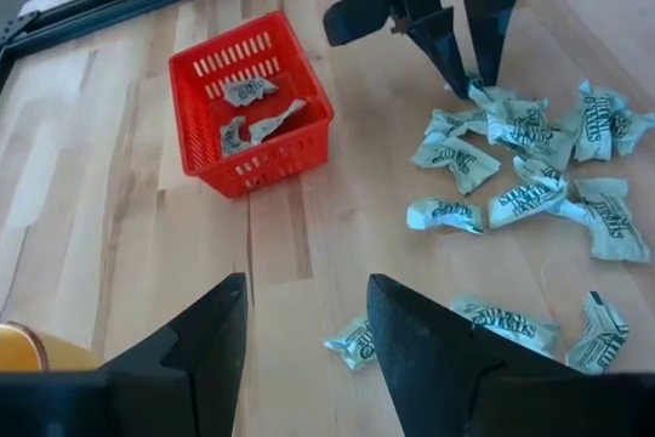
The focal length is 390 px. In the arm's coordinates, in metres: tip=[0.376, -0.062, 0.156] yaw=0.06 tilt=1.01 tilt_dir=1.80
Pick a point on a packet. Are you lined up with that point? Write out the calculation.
Packet: at (591, 356)
Spot straight below the gripper: (356, 405)
Gap right in the image ≈ 0.118 m
Gap up in the image ≈ 0.013 m
Image right, in the arm's axes = (cos(yaw), sin(yaw)) = (cos(0.06), sin(0.06)) = (0.998, 0.060)
Image up, in the arm's axes = (-sin(yaw), cos(yaw)) = (-0.060, 0.998)
Move = gap right × image right + gap up × image up = 0.118 × (0.998, 0.060) + 0.013 × (-0.060, 0.998) = (0.117, 0.020) m
Target = tip + move = (0.376, -0.062) + (0.117, 0.020) = (0.493, -0.042) m
Distance to move = √(0.117² + 0.020²) = 0.119 m
Lined up (within 0.02 m)? 0.119 ≥ 0.02, so no
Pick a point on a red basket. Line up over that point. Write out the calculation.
Red basket: at (257, 50)
Spot straight below the gripper: (356, 405)
Gap right in the image ≈ -0.049 m
Gap up in the image ≈ 0.297 m
Image right, in the arm's axes = (cos(yaw), sin(yaw)) = (cos(0.06), sin(0.06)) = (0.998, 0.060)
Image up, in the arm's axes = (-sin(yaw), cos(yaw)) = (-0.060, 0.998)
Move = gap right × image right + gap up × image up = -0.049 × (0.998, 0.060) + 0.297 × (-0.060, 0.998) = (-0.067, 0.293) m
Target = tip + move = (0.376, -0.062) + (-0.067, 0.293) = (0.309, 0.231) m
Distance to move = √((-0.067)² + 0.293²) = 0.301 m
Lined up before moving (within 0.02 m)? 0.301 ≥ 0.02, so no
